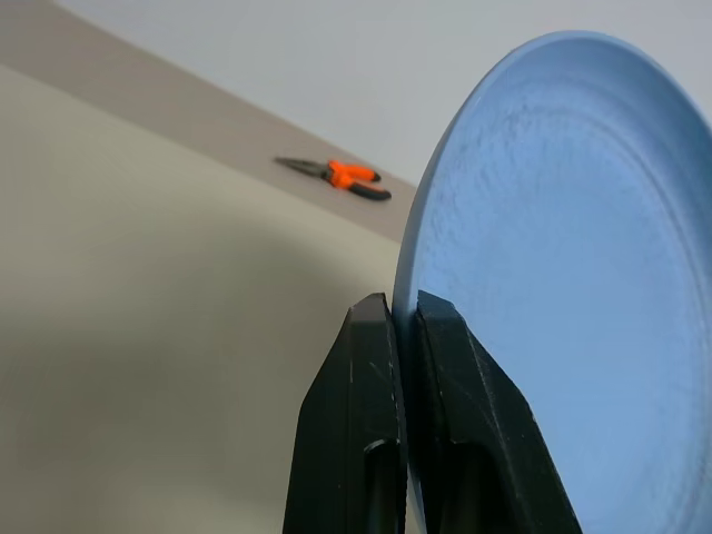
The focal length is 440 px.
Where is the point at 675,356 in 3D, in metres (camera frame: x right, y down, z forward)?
(0.134, 0.037, 0.182)

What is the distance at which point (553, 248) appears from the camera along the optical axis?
5.79 inches

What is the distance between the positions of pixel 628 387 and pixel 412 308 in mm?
125

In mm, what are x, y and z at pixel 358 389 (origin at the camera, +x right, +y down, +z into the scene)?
(0, 18, 66)

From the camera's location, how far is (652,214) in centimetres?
18.2

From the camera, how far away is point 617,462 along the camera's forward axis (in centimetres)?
15.3

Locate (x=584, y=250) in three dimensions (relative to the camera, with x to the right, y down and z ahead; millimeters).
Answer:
(82, -7, 157)

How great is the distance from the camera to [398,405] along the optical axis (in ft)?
0.21

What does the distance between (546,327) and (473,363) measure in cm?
8.2

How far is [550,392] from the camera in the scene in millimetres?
137

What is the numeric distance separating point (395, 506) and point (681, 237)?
0.636ft

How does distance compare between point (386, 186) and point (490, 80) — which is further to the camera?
point (386, 186)

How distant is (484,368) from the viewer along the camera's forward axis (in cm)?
7.0

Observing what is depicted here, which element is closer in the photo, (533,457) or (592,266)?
(533,457)

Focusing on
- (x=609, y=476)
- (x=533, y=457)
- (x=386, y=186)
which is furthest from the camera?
(x=386, y=186)

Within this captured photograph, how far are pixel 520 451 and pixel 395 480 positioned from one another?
18mm

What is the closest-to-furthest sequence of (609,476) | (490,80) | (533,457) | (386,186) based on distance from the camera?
(533,457), (490,80), (609,476), (386,186)

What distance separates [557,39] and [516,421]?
0.407ft

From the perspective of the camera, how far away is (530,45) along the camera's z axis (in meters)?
0.13

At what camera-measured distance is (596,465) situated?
0.15 meters

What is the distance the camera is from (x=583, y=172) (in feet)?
0.52

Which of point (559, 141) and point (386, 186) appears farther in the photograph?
point (386, 186)

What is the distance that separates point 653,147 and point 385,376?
173mm
